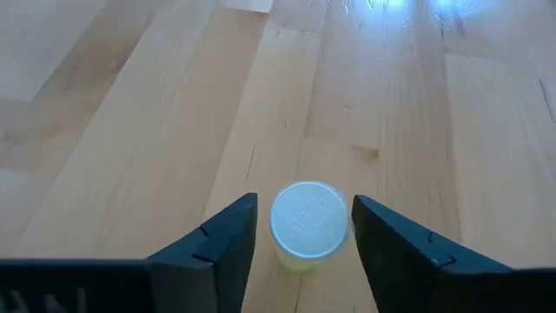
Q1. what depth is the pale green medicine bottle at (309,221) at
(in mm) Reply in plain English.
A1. Its depth is about 92 millimetres.

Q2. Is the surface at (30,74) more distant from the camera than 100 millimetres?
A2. Yep

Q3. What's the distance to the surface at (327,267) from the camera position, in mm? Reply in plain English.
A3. The depth is 145 millimetres.

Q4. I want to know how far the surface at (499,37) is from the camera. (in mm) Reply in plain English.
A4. Maybe 227 millimetres.

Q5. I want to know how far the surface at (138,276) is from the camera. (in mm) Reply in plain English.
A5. 34 millimetres or so.

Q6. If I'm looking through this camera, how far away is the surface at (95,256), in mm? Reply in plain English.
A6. About 146 millimetres from the camera.

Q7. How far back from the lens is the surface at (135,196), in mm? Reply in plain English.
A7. Roughly 162 millimetres from the viewpoint.

